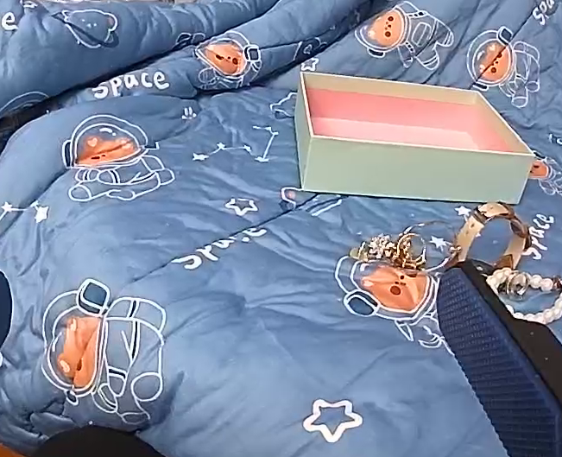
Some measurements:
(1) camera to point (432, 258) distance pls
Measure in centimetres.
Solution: About 36.7 cm from the camera.
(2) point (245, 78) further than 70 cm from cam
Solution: no
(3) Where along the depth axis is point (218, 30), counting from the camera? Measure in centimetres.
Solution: I'd say 55.2 cm.
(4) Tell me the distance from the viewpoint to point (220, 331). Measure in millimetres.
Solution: Somewhere near 278 mm.
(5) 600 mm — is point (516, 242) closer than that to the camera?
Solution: yes
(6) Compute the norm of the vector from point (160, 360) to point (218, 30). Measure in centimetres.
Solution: About 40.4 cm, straight-line.
